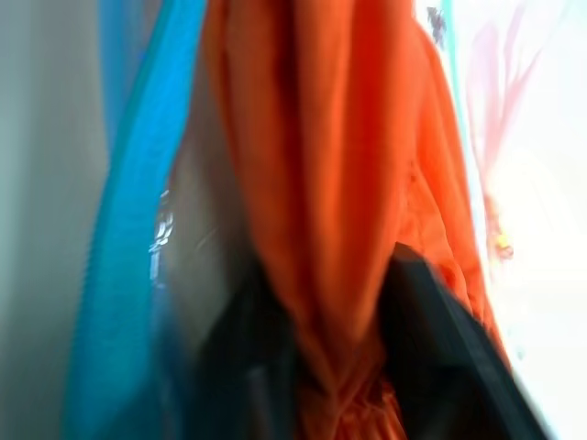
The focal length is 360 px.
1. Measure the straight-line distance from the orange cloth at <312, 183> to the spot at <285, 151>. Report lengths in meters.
Close to 0.007 meters.
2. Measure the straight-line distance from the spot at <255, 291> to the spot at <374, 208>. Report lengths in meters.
Close to 0.026 meters.
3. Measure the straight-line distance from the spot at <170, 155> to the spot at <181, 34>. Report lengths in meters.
Close to 0.024 meters.
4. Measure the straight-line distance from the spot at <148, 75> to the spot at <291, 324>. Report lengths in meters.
Close to 0.055 meters.
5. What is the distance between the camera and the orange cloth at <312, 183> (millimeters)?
Approximately 63 millimeters.
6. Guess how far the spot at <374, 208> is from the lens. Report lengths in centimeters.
The camera is 6.6 centimeters from the spot at <374, 208>.
